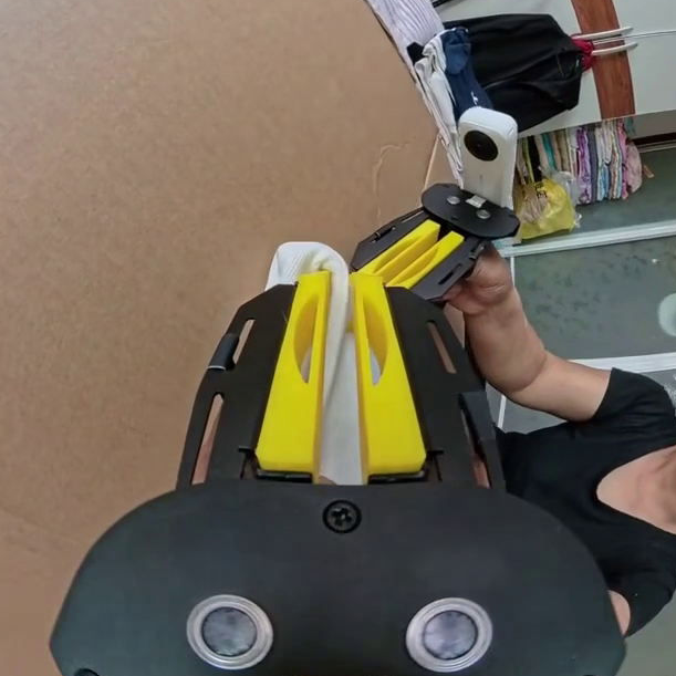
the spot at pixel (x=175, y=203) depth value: 20.9 cm.
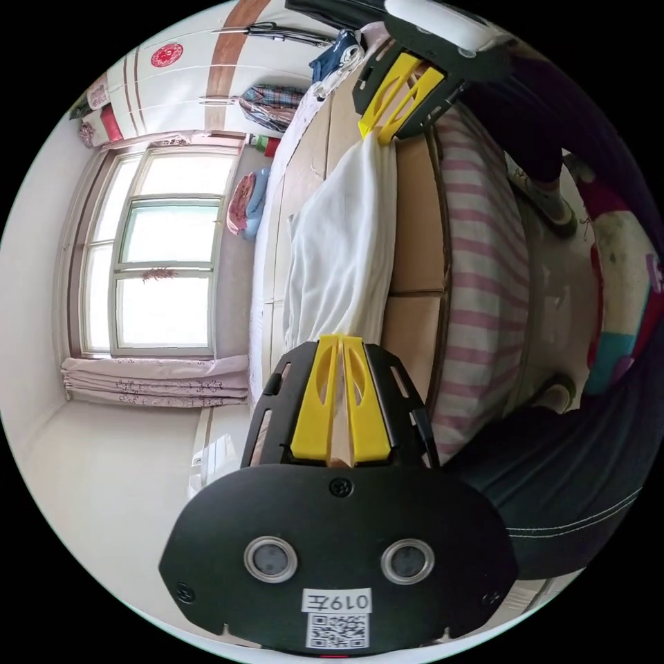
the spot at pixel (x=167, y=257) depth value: 219.1 cm.
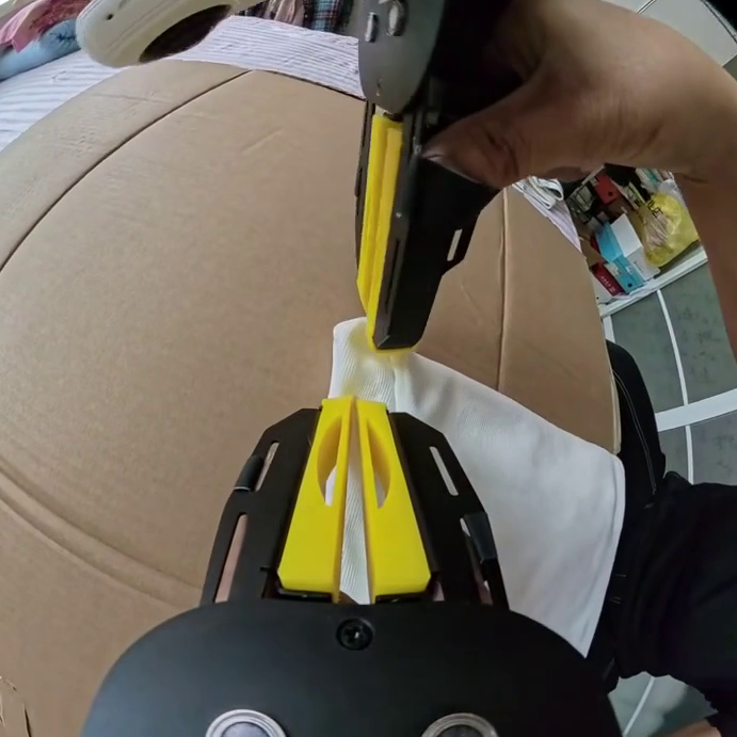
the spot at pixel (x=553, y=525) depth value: 28.9 cm.
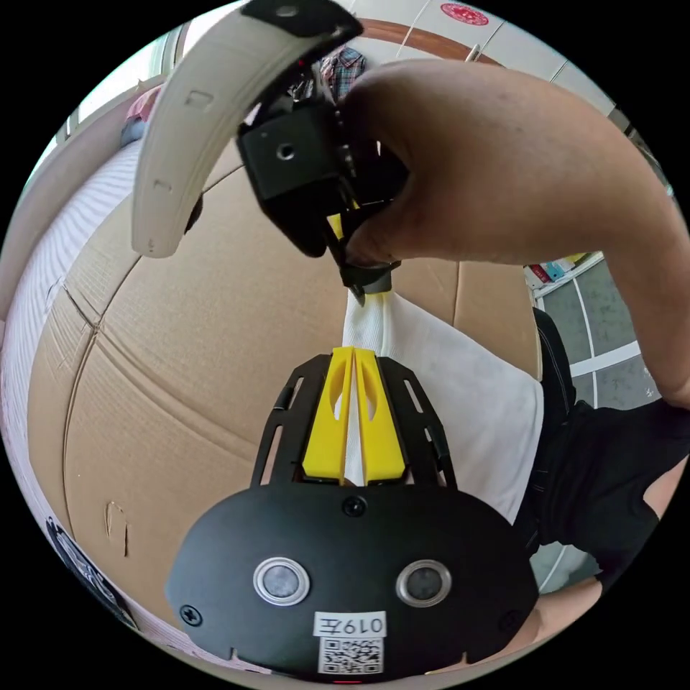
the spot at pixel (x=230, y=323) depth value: 28.6 cm.
